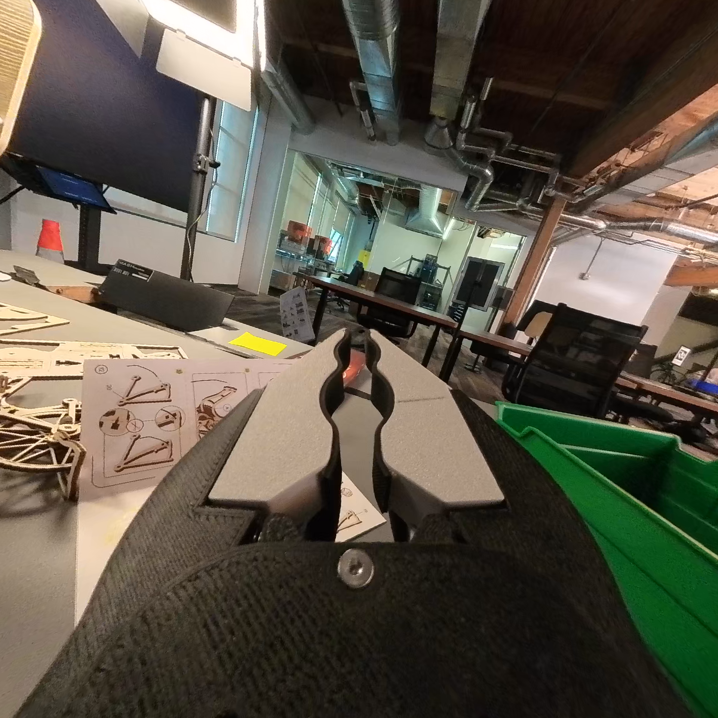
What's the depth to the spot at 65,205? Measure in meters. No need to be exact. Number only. 2.42
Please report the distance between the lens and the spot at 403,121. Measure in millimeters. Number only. 4422
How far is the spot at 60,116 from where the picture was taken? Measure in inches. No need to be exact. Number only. 48
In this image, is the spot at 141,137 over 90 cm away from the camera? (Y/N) Y
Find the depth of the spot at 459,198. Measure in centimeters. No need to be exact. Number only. 474
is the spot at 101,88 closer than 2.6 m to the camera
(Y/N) Y
